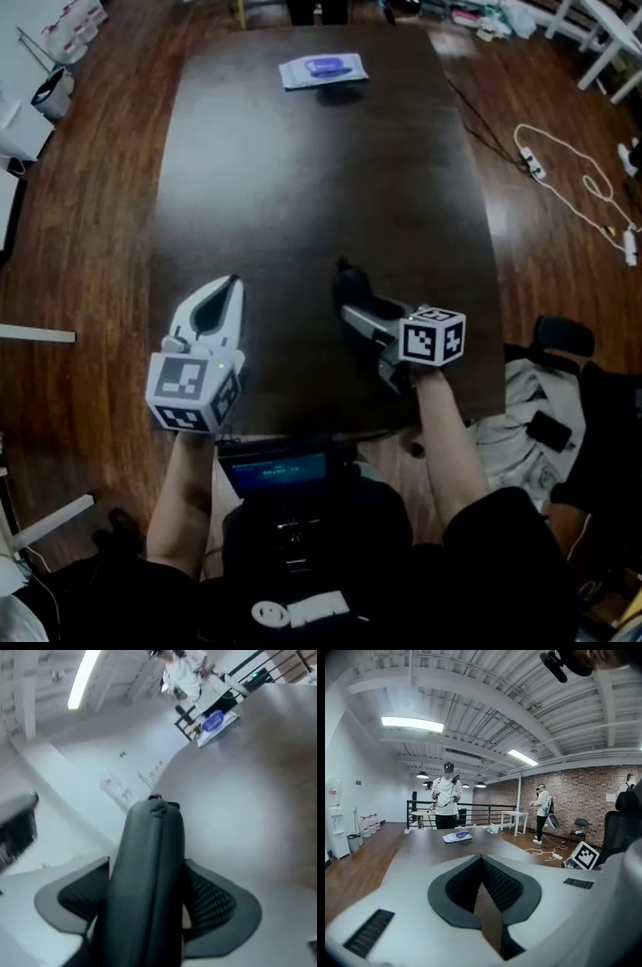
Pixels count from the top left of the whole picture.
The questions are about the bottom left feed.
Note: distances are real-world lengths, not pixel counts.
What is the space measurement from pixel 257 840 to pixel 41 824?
2.586 meters

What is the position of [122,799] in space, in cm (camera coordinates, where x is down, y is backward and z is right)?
(-17.2, -250.7, -69.0)

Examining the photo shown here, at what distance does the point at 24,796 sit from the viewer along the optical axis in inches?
6.40

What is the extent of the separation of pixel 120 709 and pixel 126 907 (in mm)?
4722

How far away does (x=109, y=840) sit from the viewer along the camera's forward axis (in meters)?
2.237

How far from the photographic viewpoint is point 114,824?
233.1 cm

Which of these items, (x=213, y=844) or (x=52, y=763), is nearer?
(x=213, y=844)

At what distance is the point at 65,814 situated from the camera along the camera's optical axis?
201.6 cm

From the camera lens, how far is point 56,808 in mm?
1937

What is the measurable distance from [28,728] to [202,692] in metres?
2.497

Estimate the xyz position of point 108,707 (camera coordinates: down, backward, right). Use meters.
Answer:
(-2.979, -3.089, -1.443)

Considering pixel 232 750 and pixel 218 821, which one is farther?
pixel 232 750

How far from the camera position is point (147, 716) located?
4.084m

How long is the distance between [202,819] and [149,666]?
16.438ft

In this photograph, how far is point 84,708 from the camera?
8.266 ft

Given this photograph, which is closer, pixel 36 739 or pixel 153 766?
pixel 36 739

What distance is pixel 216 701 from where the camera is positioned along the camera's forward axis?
95.3cm

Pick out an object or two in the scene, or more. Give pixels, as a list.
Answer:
- dark oblong glasses case (148,857)
